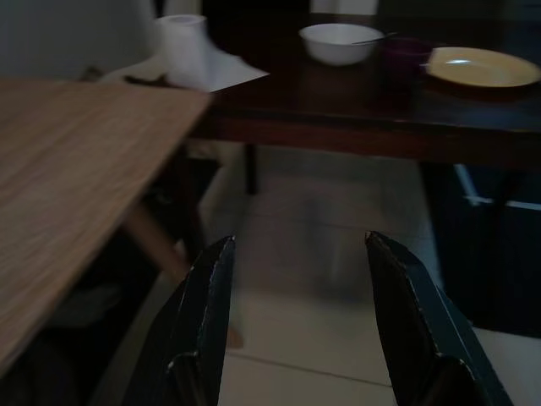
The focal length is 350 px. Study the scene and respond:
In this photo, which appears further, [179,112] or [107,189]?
[179,112]

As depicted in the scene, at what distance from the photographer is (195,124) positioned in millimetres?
504

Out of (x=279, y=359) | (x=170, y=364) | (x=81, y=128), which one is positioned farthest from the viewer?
(x=279, y=359)

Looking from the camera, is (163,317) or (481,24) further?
(481,24)

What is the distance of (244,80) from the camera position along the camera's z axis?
61.8 centimetres

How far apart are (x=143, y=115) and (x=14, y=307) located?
1.083 feet

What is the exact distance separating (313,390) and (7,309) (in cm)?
70.4

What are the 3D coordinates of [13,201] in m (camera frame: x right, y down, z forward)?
(-0.279, 0.000, 0.367)

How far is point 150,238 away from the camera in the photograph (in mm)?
482

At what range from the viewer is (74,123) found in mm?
500

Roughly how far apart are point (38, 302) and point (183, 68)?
0.40 metres

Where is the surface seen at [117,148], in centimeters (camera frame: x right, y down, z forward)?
(-20.3, -7.0, 44.7)

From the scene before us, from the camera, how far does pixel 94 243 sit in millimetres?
320

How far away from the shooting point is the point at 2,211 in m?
0.35

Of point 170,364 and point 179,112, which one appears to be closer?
point 170,364

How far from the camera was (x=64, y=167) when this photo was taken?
0.42m

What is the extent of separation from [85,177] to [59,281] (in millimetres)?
155

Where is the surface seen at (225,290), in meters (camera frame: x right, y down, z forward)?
(-0.013, 0.023, 0.091)

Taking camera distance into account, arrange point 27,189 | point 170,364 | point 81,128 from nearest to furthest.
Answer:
point 170,364 → point 27,189 → point 81,128

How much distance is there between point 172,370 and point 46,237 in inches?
13.09

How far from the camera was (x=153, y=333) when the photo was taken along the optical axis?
0.237 feet

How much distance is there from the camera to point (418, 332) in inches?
2.82

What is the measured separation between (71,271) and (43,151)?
0.23 m
